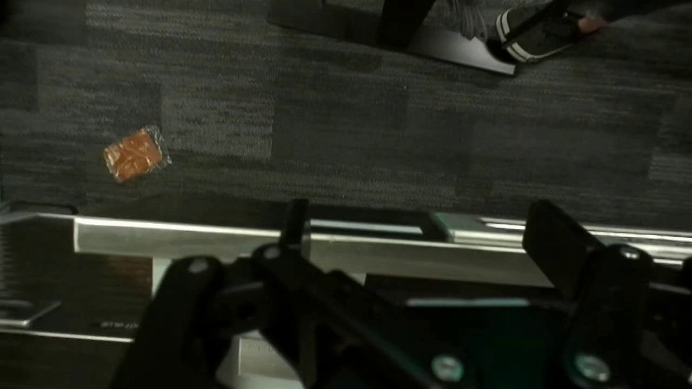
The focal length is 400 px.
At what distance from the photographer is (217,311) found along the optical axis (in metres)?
0.11

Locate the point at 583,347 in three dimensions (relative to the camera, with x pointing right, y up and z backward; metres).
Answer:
(0.042, -0.027, -0.071)

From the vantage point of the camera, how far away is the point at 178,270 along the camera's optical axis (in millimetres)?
104

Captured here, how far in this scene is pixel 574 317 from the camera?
0.08 metres

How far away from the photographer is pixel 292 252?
115mm

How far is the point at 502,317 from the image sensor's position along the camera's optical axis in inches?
3.58

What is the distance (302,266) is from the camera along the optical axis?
10.6 cm

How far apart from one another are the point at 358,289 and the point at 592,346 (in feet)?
0.15

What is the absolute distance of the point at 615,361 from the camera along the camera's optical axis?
6.9 cm

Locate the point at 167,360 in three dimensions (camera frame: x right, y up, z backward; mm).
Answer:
(-34, -31, -76)

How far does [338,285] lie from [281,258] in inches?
1.01

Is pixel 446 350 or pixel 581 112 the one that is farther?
pixel 581 112

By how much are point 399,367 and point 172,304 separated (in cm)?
5.4

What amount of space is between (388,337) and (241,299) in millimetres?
53

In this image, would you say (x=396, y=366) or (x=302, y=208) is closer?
(x=396, y=366)

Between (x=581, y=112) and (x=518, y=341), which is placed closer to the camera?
(x=518, y=341)

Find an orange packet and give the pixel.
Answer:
(134, 154)

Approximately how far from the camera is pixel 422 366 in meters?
0.07
